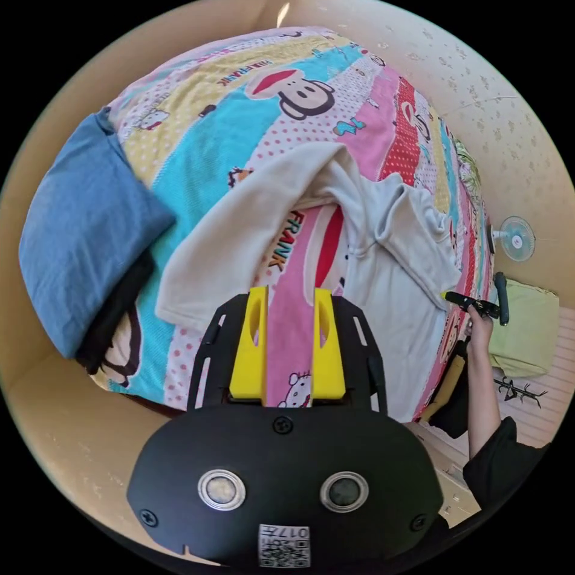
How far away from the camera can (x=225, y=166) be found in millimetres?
182

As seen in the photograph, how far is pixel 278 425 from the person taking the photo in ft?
0.152

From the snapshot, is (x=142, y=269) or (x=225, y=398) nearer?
(x=225, y=398)

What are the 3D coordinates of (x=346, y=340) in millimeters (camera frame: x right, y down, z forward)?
(30, 27, 81)

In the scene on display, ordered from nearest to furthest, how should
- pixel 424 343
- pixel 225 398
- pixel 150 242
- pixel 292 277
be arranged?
pixel 225 398 < pixel 150 242 < pixel 292 277 < pixel 424 343

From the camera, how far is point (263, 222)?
7.42 inches

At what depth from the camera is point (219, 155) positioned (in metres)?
0.176

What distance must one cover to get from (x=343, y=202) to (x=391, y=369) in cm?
35.6

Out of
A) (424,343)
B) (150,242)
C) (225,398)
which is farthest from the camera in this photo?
(424,343)

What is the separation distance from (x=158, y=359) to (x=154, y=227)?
16.4 cm

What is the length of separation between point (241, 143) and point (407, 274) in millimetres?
369

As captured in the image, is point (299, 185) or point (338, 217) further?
point (338, 217)

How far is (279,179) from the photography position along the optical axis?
0.175 meters

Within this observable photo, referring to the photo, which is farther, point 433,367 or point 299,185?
point 433,367

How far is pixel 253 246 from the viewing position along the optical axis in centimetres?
19.2

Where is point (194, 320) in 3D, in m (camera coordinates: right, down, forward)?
(-0.108, 0.038, 0.178)

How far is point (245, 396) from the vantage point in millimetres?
59

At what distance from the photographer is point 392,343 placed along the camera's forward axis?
29.9 cm

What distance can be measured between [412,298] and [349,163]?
29.1cm

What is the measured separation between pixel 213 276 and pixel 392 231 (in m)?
0.272

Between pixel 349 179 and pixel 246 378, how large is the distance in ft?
0.808

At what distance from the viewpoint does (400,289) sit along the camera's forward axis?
0.944 feet

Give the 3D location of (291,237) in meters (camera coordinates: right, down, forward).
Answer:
(0.006, -0.067, 0.225)
